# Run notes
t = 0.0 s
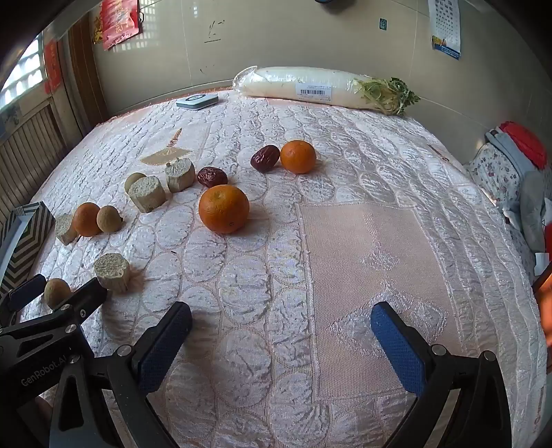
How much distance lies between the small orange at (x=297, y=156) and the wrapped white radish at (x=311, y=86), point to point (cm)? 22.1 centimetres
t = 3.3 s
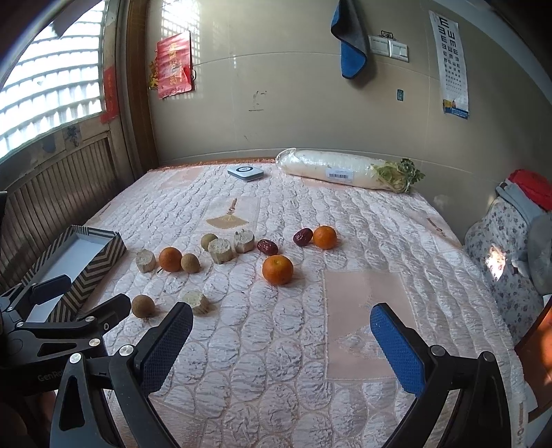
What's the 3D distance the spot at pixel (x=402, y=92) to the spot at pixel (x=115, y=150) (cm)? 112.2 centimetres
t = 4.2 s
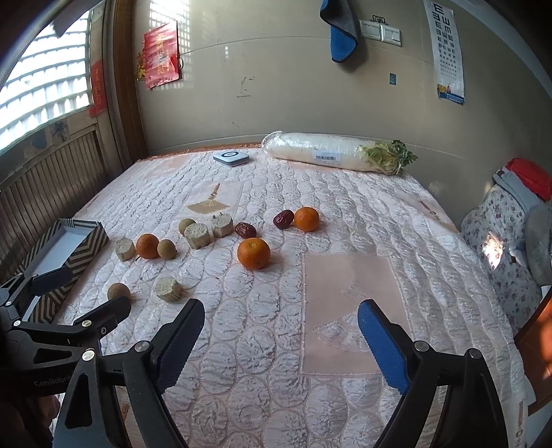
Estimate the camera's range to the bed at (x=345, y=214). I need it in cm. 29.4 centimetres
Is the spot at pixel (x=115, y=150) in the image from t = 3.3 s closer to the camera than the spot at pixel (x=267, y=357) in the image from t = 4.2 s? no
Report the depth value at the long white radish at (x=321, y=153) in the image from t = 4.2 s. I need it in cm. 40.1 centimetres
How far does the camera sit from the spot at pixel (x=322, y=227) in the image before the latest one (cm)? 27.8 centimetres
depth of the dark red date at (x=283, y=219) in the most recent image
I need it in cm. 26.5 centimetres
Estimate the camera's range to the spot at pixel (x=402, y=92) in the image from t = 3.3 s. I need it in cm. 56.0 centimetres
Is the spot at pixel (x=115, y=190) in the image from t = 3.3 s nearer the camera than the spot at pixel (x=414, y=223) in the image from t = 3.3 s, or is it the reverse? the spot at pixel (x=414, y=223) in the image from t = 3.3 s
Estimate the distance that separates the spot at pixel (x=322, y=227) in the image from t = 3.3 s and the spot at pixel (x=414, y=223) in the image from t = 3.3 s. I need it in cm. 17.5 centimetres
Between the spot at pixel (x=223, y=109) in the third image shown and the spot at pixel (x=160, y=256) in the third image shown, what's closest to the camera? the spot at pixel (x=160, y=256) in the third image shown
